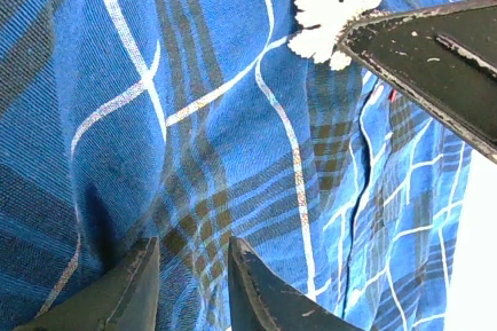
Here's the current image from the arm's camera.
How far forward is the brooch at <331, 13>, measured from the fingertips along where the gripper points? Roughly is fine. 10 cm.
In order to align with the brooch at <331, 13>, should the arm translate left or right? Right.
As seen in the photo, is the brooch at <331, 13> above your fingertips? Yes.
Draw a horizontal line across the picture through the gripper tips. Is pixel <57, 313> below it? Yes.
